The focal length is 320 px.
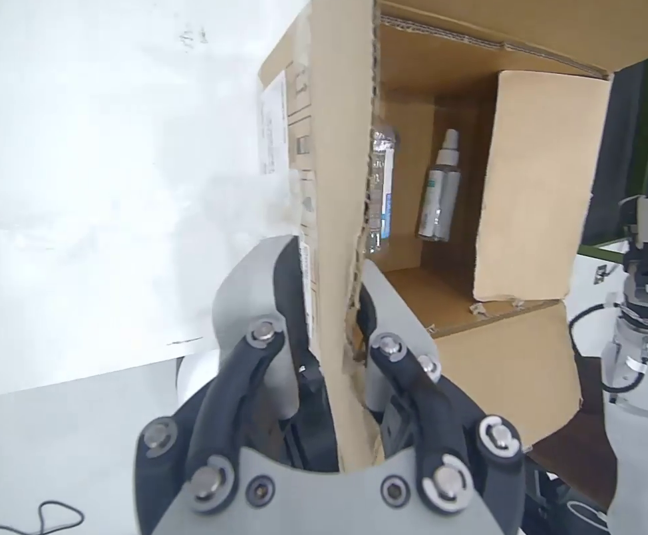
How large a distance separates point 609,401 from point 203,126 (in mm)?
630

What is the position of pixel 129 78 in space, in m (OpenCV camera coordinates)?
(-0.170, -0.165, 0.272)

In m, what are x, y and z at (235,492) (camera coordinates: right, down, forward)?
(-0.016, 0.041, 0.057)

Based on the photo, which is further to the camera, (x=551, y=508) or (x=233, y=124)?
(x=551, y=508)

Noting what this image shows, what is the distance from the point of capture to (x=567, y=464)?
2.580 feet

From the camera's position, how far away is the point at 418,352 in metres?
0.092

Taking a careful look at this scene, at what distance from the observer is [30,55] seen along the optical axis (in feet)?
0.787

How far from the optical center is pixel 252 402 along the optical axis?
0.080 meters

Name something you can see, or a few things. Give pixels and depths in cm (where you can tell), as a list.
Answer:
- spray bottle (439,193): 36.8 cm
- water bottle (383,179)

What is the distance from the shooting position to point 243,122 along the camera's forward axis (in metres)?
0.317

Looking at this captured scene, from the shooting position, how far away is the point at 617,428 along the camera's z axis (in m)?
0.419

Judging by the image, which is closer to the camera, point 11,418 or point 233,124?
point 233,124

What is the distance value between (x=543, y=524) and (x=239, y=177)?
1.546 metres

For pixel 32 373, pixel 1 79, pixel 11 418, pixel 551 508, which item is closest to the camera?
pixel 1 79

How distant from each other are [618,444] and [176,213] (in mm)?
663

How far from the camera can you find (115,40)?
0.260 meters

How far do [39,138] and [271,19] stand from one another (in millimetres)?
233

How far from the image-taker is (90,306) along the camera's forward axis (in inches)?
12.10
